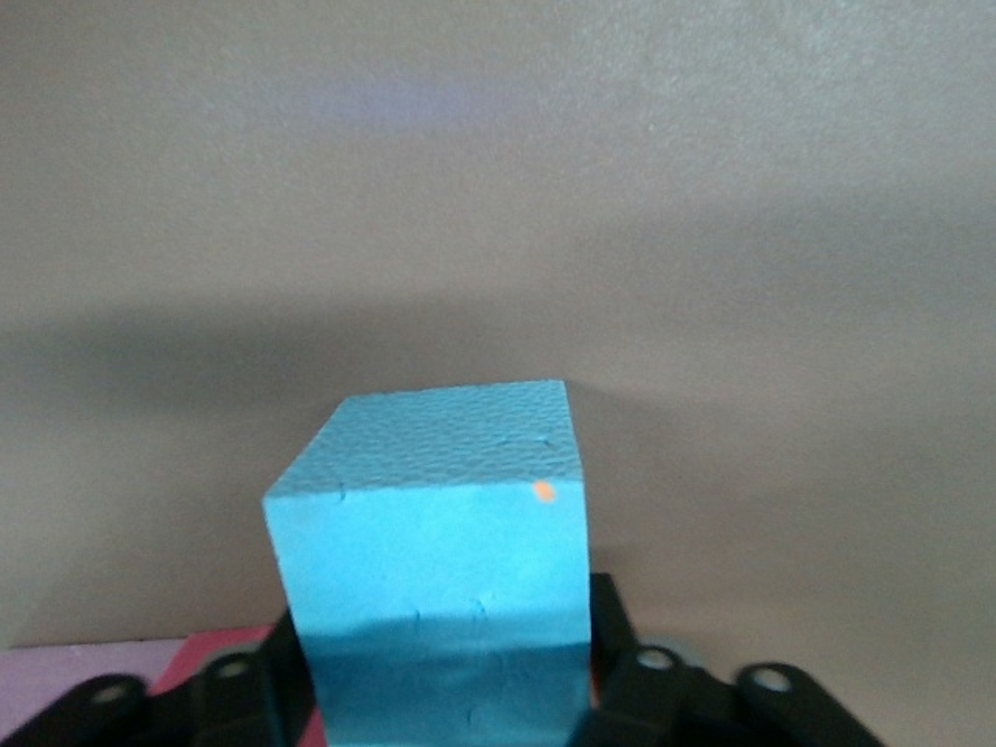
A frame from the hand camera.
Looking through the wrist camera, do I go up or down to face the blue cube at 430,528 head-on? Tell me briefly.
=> That's a move up.
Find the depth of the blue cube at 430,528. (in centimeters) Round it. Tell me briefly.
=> Around 11 centimeters.
